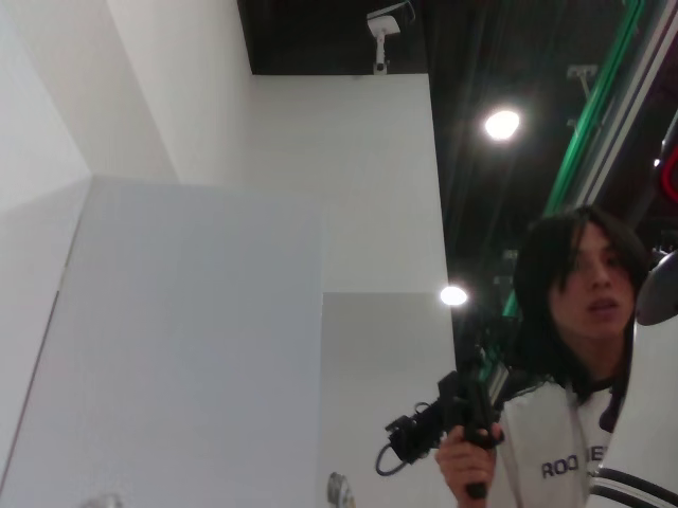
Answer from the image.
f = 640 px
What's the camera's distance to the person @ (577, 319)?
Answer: Roughly 3.3 ft
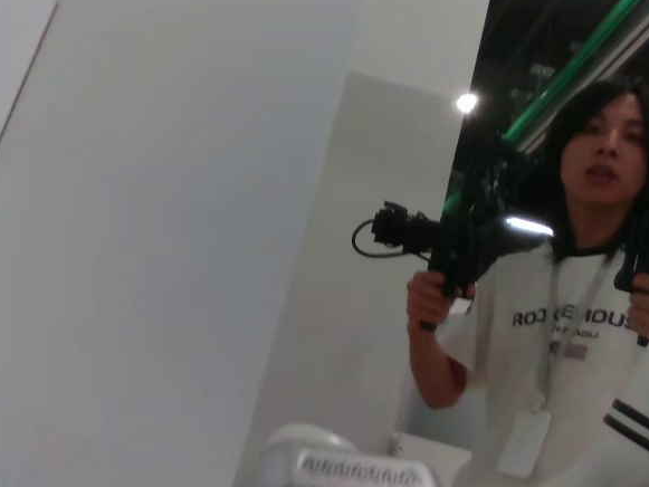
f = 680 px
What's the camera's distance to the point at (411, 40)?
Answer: Roughly 6.9 ft
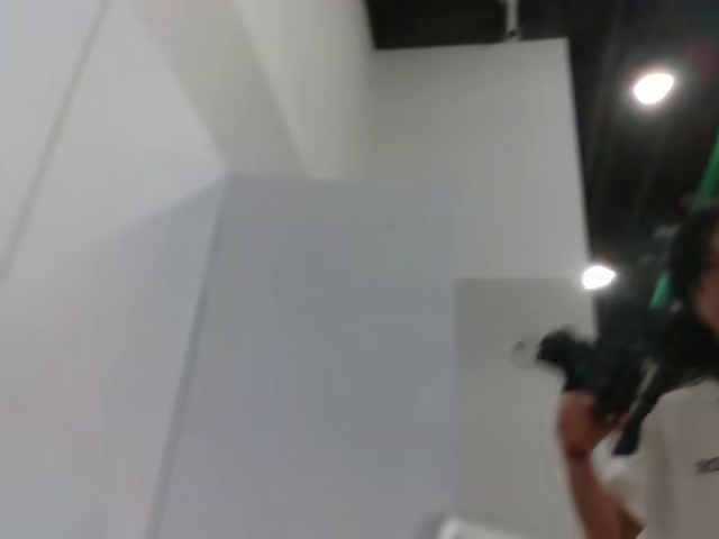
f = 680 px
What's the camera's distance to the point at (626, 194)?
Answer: Roughly 13.9 ft
